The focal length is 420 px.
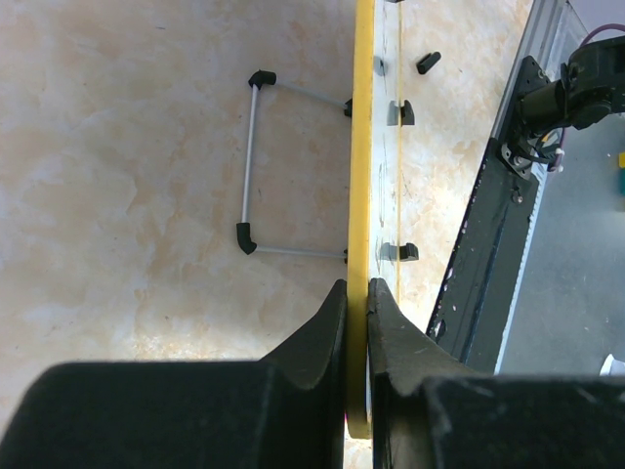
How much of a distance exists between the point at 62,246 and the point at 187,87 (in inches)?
5.80

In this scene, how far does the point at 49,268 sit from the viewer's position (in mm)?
282

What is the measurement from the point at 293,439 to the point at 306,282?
334 millimetres

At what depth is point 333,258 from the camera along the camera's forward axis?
1.283 ft

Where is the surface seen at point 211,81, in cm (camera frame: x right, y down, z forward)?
(-8.0, -12.3, 35.0)

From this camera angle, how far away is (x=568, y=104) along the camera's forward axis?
49.1cm

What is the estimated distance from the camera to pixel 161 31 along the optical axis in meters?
0.34

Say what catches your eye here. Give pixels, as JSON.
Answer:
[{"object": "wire stand", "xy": [251, 156]}]

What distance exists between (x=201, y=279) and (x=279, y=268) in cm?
6.6

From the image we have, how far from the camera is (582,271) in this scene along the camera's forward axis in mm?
629

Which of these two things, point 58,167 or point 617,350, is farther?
point 617,350

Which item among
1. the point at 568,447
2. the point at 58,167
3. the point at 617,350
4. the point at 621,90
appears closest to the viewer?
the point at 568,447

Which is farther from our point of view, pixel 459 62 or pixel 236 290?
pixel 459 62

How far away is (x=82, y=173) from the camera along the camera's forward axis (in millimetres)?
297

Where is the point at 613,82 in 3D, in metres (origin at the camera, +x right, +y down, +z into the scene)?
(0.342, -0.173, 0.440)

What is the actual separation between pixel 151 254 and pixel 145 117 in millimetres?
100

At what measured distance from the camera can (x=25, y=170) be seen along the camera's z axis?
0.28m

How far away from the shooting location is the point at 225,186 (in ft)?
1.14
